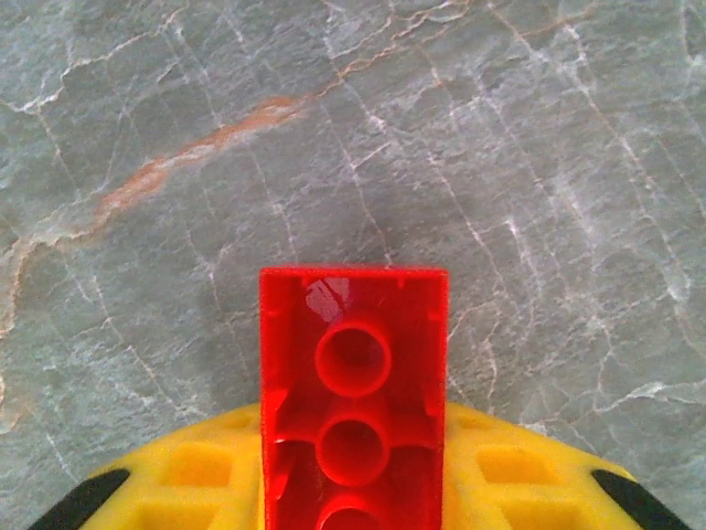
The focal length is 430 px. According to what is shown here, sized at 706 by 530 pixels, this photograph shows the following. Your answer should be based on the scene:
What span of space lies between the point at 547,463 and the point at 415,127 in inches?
2.65

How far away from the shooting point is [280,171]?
95 millimetres

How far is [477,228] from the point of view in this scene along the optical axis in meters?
0.092

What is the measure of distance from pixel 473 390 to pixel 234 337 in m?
0.055

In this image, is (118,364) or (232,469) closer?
(232,469)

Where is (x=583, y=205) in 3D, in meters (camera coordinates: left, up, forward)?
(-0.047, 0.012, 0.089)

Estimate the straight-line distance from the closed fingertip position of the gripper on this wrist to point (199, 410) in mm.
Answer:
38

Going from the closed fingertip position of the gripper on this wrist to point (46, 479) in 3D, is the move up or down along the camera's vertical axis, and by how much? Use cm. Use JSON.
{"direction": "down", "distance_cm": 1.8}

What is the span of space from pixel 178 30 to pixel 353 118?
0.045 m

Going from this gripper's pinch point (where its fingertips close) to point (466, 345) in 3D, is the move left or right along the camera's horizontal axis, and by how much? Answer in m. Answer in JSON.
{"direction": "right", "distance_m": 0.023}

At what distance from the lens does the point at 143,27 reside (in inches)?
3.81

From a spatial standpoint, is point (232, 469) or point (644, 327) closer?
point (232, 469)

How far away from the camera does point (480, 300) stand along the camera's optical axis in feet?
0.303

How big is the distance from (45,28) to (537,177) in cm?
11.6

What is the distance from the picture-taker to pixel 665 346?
8.9 centimetres

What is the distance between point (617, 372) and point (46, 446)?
13.3 cm

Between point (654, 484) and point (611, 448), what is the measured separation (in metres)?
0.011

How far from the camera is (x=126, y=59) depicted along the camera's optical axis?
0.098 metres

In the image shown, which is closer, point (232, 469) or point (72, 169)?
point (232, 469)

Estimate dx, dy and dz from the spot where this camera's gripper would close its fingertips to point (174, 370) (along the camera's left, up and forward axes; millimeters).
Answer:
(43, 10, 7)

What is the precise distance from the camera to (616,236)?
0.292 feet

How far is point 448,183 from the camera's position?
0.301ft

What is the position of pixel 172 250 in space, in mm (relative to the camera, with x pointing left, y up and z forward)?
(42, 3, 99)

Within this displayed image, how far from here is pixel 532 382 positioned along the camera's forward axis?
0.092 m

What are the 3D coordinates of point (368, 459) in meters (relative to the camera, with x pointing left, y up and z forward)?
(-0.002, -0.034, 0.073)
